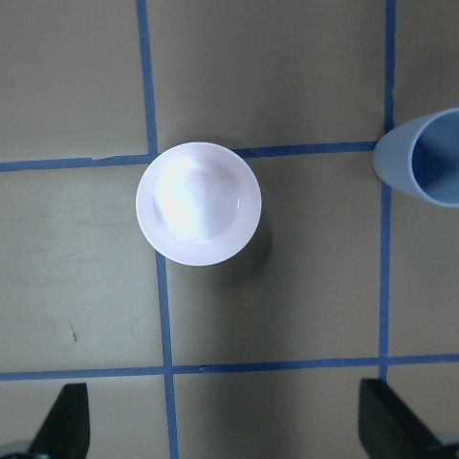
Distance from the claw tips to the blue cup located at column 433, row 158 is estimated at 40.6 centimetres.
